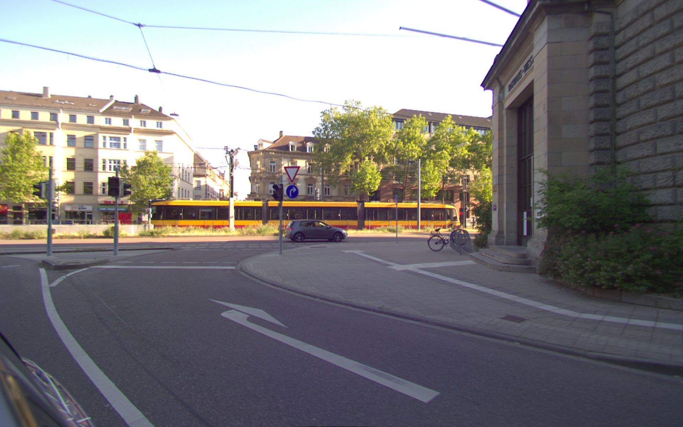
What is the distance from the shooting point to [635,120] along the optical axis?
8.01m

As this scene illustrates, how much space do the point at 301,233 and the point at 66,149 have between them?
160 ft

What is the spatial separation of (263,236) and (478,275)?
2044 centimetres

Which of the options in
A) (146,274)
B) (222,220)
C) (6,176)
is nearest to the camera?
(146,274)

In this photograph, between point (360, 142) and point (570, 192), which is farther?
point (360, 142)

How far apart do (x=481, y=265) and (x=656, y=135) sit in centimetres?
523

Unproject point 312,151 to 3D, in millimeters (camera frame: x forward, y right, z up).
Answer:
(65001, -4304, 10756)

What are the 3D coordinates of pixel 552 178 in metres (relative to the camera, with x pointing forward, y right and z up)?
(8.97, 5.49, 0.83)

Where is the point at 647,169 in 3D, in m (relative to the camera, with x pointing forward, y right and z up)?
(7.58, 6.65, 0.88)

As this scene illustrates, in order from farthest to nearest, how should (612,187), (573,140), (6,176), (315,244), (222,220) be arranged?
(6,176)
(222,220)
(315,244)
(573,140)
(612,187)

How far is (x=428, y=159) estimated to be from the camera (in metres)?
55.8

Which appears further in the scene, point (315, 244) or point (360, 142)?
point (360, 142)

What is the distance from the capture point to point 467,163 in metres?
59.4

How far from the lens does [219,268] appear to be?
37.9ft

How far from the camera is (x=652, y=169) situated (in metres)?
7.58

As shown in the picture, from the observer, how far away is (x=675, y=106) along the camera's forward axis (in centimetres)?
711

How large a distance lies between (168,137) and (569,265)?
2337 inches

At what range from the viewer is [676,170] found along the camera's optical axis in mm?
7128

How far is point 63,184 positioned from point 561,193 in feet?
207

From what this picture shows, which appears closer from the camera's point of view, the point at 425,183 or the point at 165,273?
the point at 165,273

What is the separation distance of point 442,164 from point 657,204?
49.4m

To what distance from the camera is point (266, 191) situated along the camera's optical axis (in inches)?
2440

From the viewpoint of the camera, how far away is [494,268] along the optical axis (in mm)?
10149
